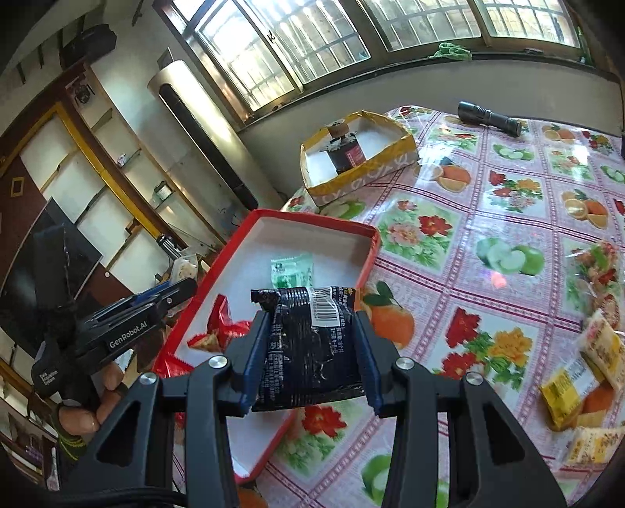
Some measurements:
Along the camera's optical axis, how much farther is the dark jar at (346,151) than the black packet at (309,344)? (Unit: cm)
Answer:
approx. 25.1 cm
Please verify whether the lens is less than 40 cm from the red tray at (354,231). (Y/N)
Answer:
Y
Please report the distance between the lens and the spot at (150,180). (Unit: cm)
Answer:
approx. 159.3 cm
